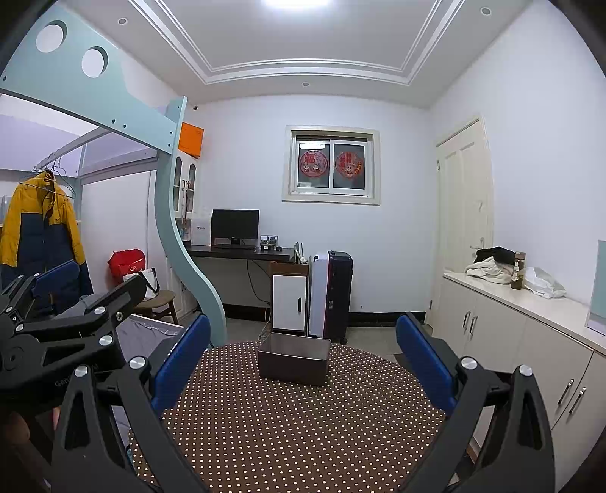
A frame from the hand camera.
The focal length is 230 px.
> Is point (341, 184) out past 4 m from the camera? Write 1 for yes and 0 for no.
0
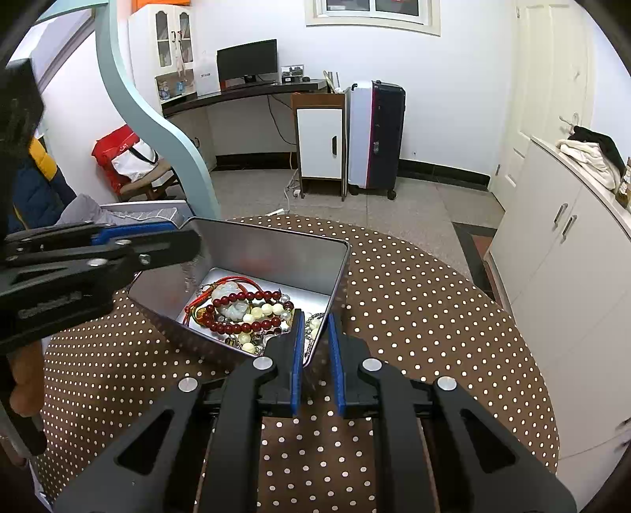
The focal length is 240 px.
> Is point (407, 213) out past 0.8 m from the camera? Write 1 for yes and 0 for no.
1
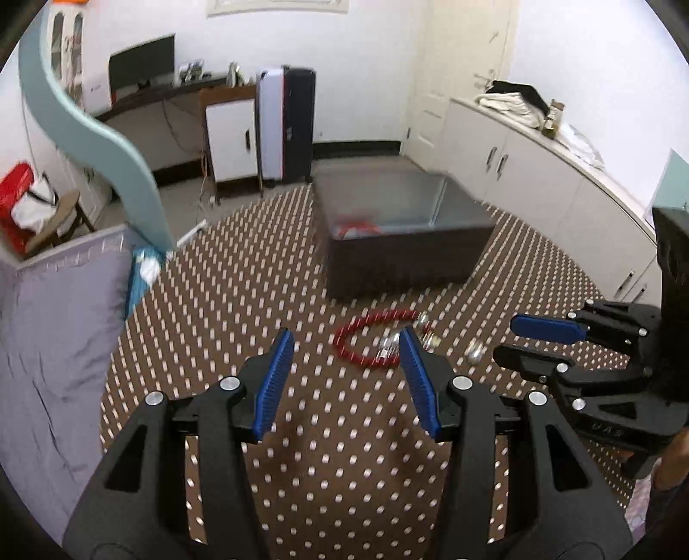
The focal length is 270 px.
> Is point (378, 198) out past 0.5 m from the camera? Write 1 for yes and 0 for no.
0
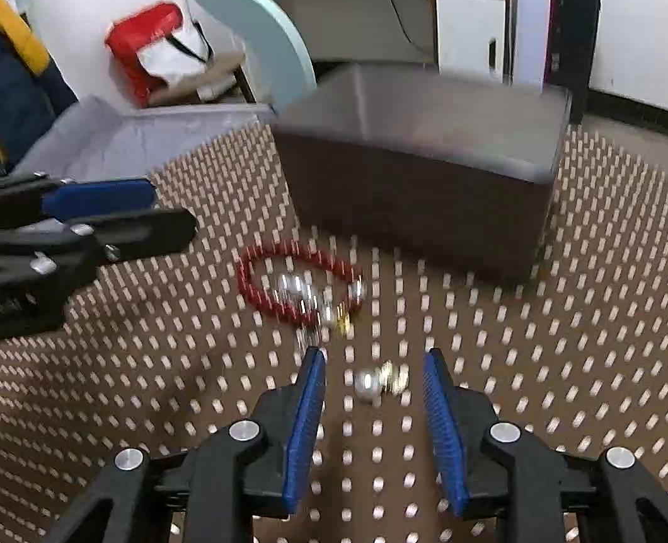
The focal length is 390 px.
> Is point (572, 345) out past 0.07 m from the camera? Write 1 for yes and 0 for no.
1
